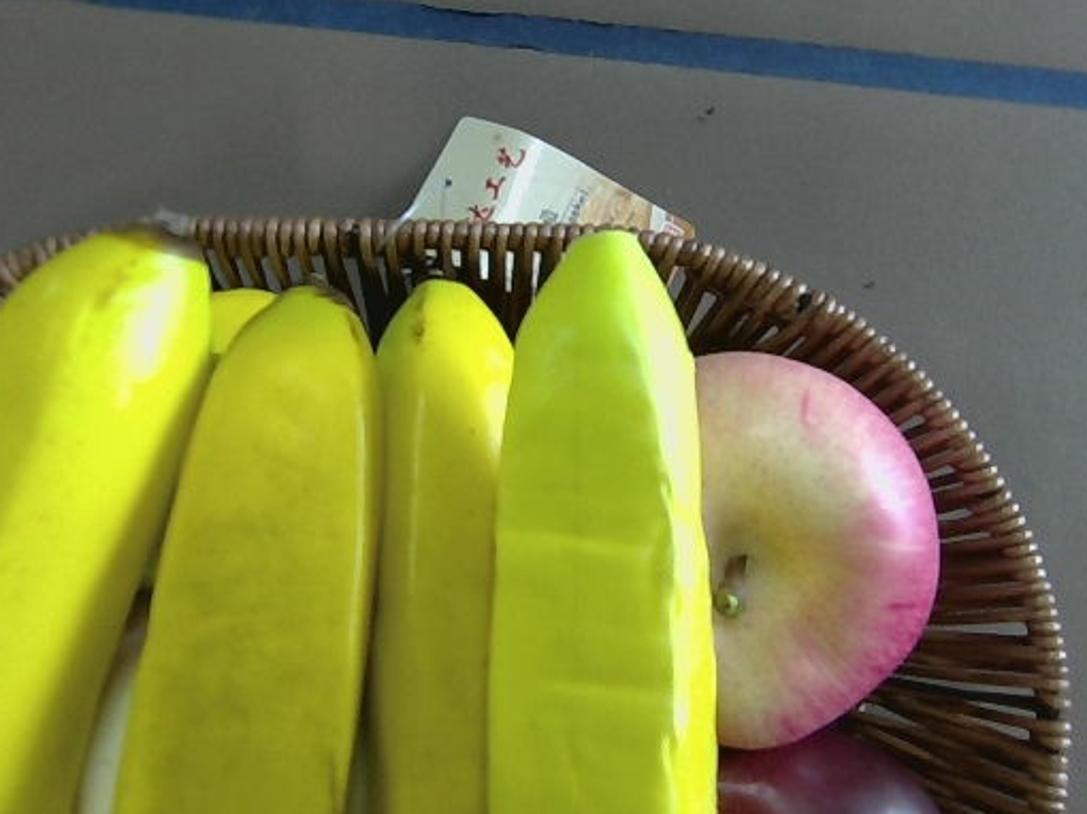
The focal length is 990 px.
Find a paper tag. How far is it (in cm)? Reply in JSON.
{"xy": [495, 173], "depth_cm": 26.6}
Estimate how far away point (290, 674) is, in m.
0.164
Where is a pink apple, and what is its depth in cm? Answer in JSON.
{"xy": [817, 499], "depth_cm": 18.6}
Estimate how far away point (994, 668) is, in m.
0.233
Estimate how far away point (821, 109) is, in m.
0.272
